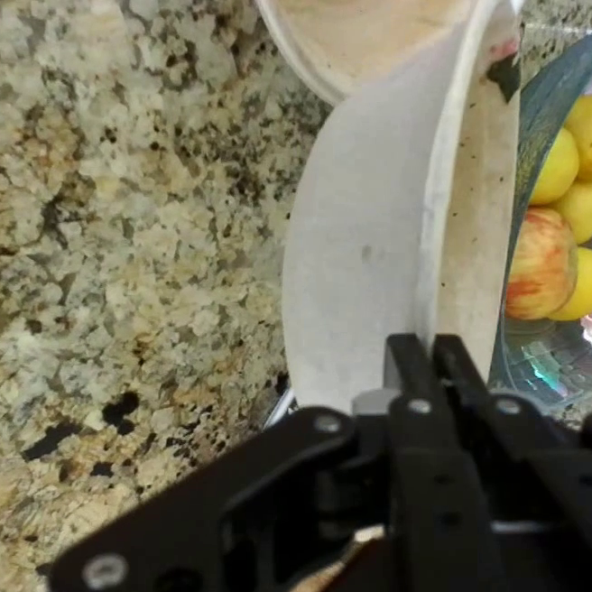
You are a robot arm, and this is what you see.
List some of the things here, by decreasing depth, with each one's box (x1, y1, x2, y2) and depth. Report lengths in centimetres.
red apple: [505, 208, 577, 319], 47.7 cm
yellow lemon: [530, 128, 579, 206], 45.7 cm

